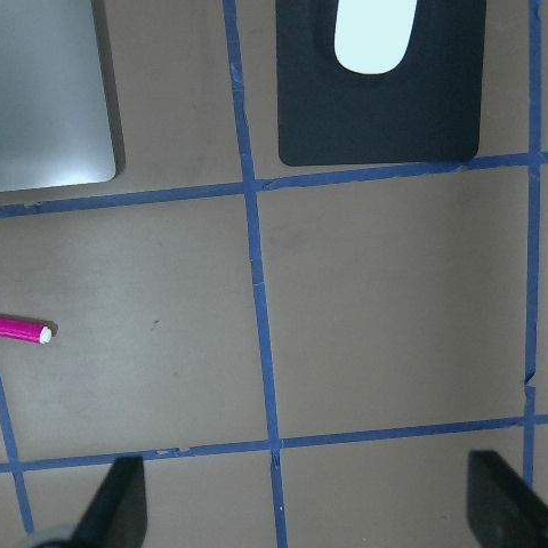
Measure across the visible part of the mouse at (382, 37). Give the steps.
Actual span ≈ 5.9 cm
Endpoints: (335, 37), (410, 37)
Apparent span = 410 − 335 = 75 px
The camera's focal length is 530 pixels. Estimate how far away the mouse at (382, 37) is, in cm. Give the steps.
Distance from the camera = focal length × actual span / apparent span = 530 × 5.9 / 75 = 41.7 cm
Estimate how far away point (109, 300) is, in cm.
46.6
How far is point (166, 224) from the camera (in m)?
0.451
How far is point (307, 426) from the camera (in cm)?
49.4
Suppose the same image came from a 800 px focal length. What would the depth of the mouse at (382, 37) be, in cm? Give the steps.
Distance from the camera = focal length × actual span / apparent span = 800 × 5.9 / 75 = 62.9 cm
